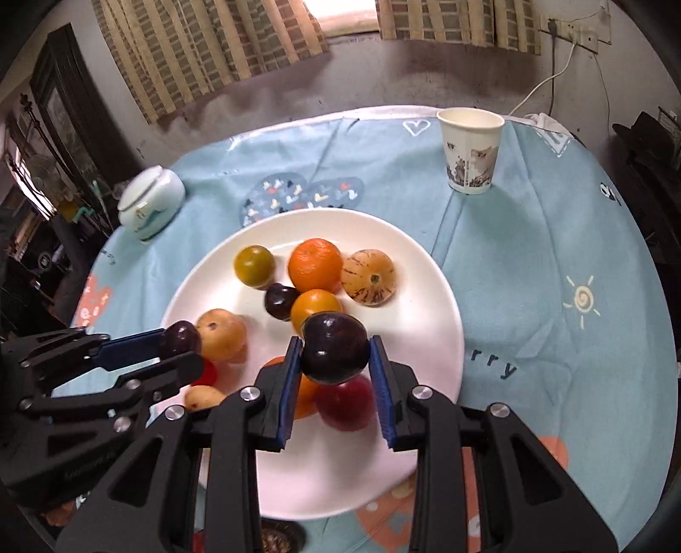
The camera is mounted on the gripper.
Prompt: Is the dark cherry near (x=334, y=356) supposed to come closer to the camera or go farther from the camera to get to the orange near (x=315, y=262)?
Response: Farther.

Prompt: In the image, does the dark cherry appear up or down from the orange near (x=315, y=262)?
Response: Down.

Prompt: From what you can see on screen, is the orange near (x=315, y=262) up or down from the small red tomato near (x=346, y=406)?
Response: Up.

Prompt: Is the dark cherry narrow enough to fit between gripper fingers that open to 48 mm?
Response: Yes.

